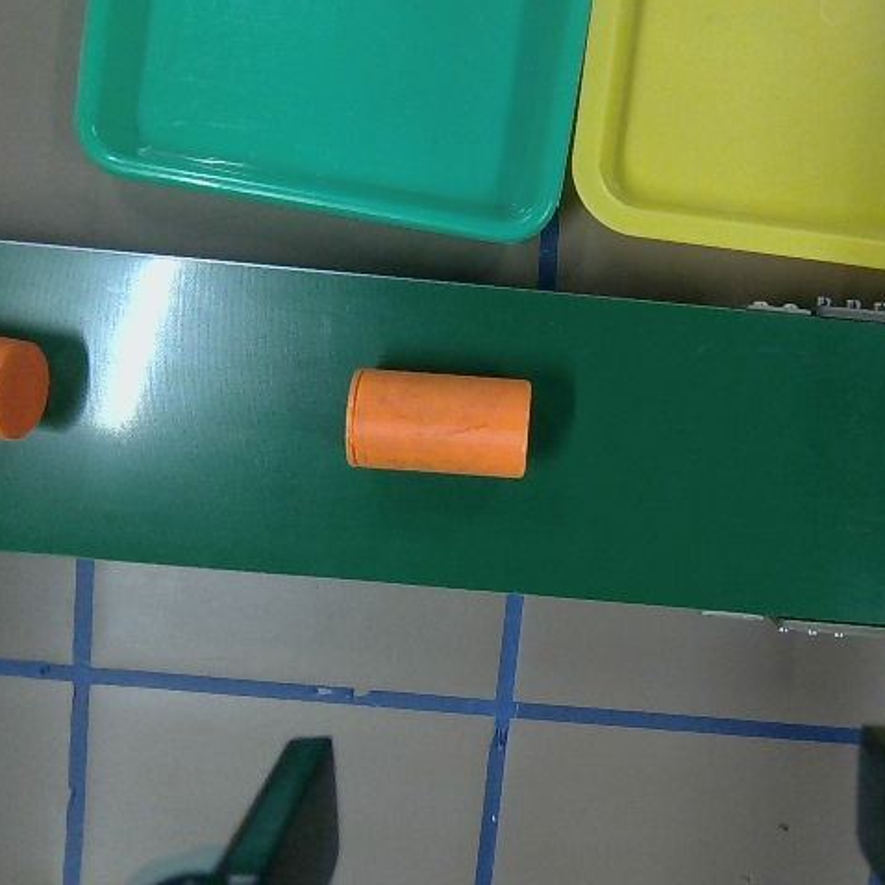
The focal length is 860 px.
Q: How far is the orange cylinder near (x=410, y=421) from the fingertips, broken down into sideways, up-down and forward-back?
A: 66 millimetres to the left, 41 millimetres up, 233 millimetres forward
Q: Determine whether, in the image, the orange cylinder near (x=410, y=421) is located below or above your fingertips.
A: above
